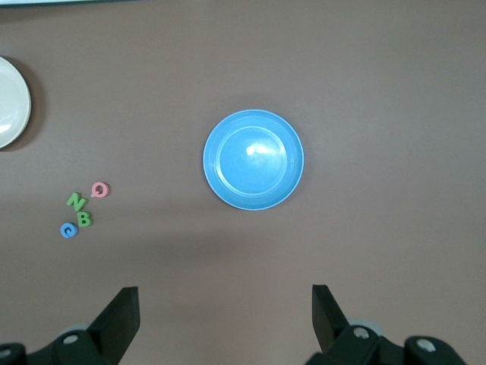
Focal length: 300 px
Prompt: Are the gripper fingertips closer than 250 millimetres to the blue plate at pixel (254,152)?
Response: No.

